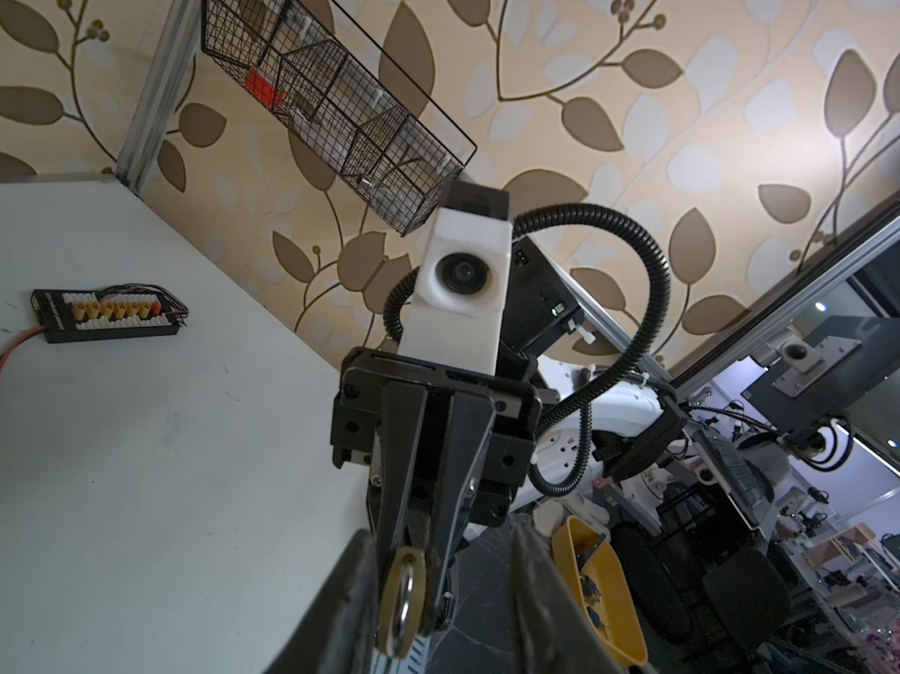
**Question:** Which horizontal and vertical shift centers the end effector on the padlock at [403, 601]?
**Answer:** left by 1.1 cm, down by 2.1 cm

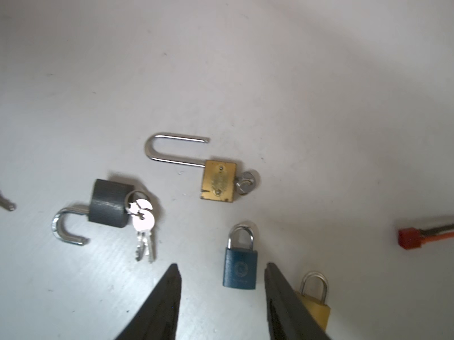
**Question:** Which horizontal and vertical shift centers the end effector on the small brass padlock at [313, 300]?
**Answer:** right by 6.7 cm, down by 5.7 cm

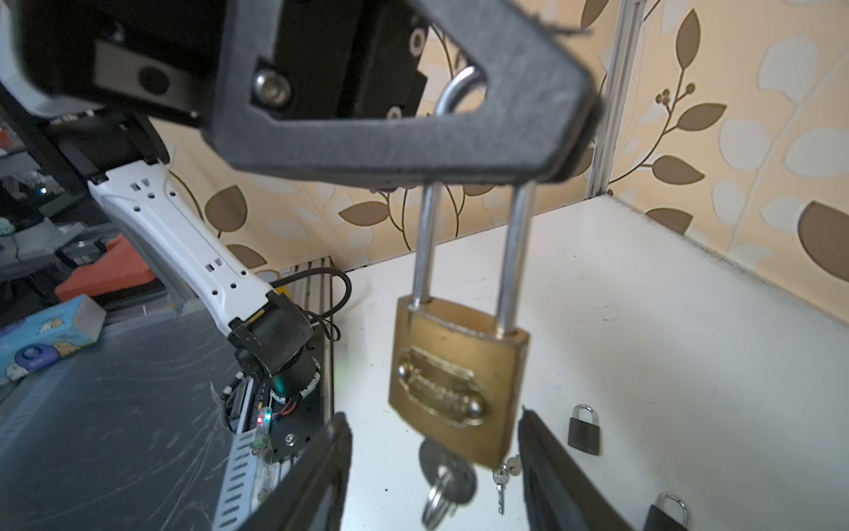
**Question:** Which horizontal and vertical shift centers the end effector on the padlock at [454, 386]?
**Answer:** right by 0.5 cm, up by 3.9 cm

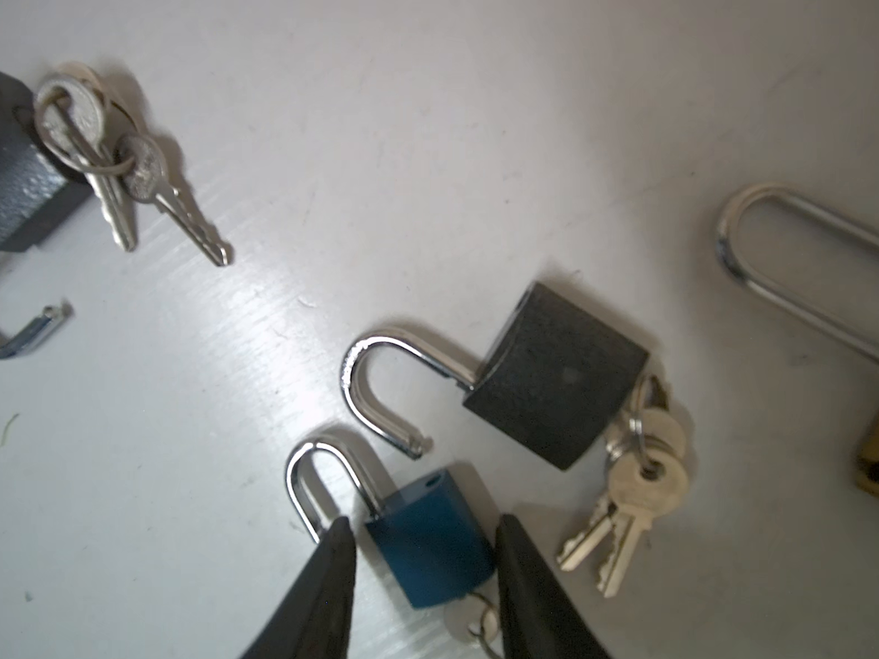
**Question:** Which horizontal and vertical shift centers the end effector on the key at [461, 627]?
**Answer:** right by 1.0 cm, down by 2.5 cm

